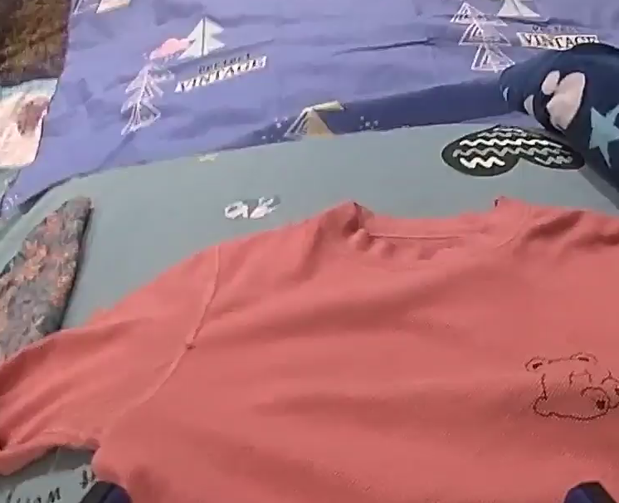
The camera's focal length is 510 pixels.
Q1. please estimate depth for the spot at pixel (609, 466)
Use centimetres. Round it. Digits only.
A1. 18

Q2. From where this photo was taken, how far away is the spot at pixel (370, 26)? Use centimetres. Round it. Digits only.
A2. 82

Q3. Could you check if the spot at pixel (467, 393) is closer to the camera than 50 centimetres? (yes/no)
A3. Yes

